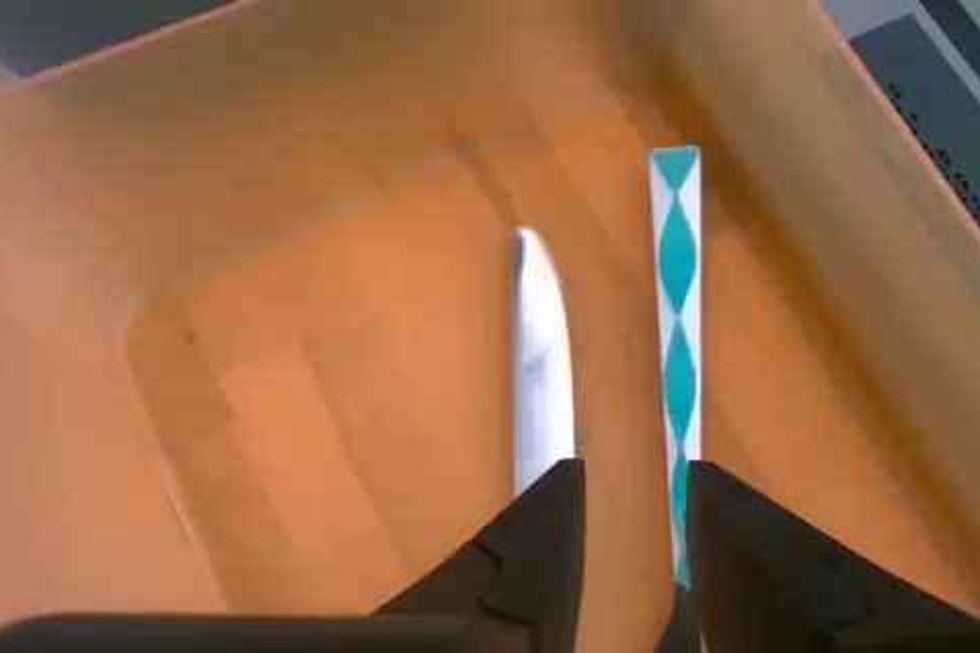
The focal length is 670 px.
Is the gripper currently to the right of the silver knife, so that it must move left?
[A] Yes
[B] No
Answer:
[A]
